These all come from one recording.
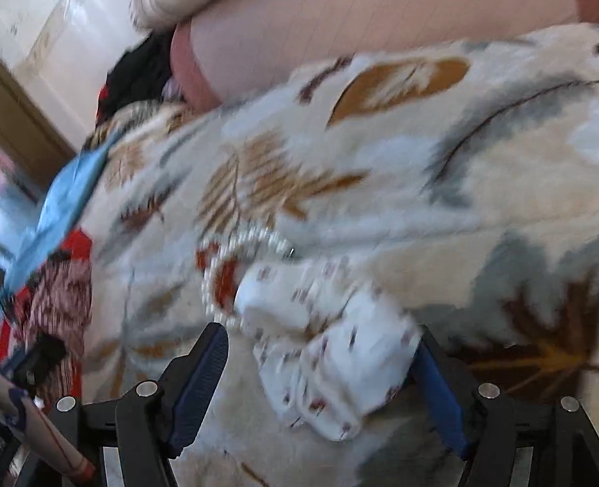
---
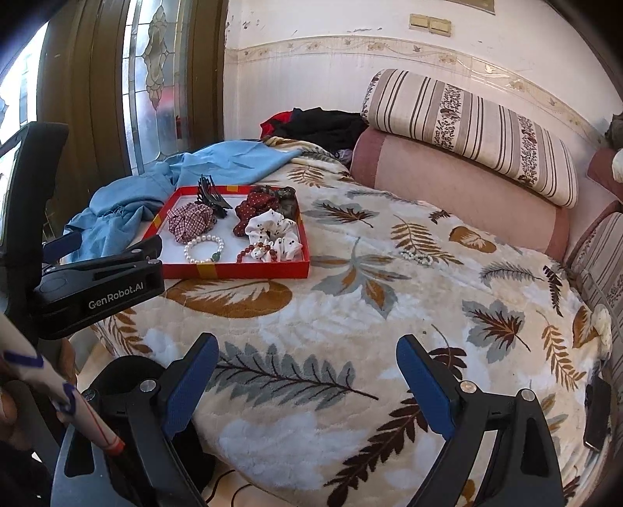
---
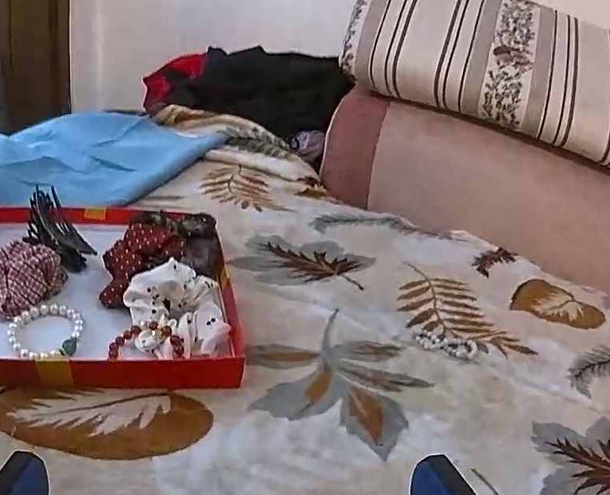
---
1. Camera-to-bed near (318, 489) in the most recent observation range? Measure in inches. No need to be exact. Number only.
11
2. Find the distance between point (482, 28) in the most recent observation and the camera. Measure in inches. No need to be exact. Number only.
28
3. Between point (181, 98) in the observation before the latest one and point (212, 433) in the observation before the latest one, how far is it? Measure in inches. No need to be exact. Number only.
53
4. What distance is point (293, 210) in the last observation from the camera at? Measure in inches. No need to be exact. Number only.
27
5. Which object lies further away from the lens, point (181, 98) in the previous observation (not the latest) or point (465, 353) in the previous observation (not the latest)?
point (181, 98) in the previous observation (not the latest)
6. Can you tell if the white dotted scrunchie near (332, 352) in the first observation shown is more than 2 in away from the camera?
yes
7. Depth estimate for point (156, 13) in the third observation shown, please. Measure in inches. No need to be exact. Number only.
47
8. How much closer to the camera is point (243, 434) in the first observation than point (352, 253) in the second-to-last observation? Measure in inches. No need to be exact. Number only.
10
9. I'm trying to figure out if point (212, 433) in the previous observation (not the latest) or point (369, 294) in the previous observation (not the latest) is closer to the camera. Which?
point (212, 433) in the previous observation (not the latest)
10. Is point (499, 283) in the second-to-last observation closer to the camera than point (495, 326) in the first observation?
no
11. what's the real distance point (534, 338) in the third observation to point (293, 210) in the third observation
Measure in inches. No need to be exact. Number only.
15
